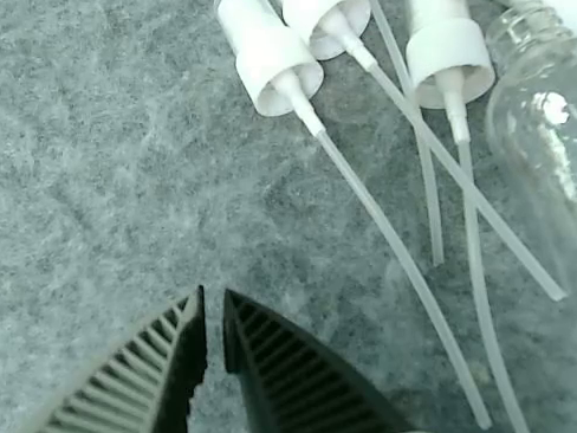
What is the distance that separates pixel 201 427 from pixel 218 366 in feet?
0.056

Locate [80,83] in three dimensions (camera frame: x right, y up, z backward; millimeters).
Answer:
(-73, 47, -186)

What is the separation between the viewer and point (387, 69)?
17.7 cm

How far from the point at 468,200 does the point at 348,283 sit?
0.043 m

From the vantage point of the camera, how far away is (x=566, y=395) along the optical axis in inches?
5.62

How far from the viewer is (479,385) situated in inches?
5.71

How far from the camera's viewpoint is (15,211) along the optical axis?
0.173m

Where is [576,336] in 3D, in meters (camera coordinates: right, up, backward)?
(0.077, -0.032, -0.147)

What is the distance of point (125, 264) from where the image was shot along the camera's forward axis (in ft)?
0.539

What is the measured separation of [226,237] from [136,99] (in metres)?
0.060

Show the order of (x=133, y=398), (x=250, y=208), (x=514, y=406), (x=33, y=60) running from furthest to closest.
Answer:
(x=33, y=60)
(x=250, y=208)
(x=514, y=406)
(x=133, y=398)

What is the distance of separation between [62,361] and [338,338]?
8.3cm

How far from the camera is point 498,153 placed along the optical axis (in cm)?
16.5

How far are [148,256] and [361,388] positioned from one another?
9.3cm

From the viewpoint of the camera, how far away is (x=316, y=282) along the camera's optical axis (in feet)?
0.516

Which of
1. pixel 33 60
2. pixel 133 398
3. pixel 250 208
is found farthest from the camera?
pixel 33 60

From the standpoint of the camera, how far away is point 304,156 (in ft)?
0.557

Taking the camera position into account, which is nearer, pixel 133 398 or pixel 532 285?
pixel 133 398

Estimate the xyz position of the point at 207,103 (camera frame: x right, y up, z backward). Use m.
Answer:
(-0.027, 0.038, -0.179)

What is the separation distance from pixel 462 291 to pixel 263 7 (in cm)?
10.8

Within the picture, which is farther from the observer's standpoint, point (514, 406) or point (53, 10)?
point (53, 10)

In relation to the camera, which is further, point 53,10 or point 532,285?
point 53,10

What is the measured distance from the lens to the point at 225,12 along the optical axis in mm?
178
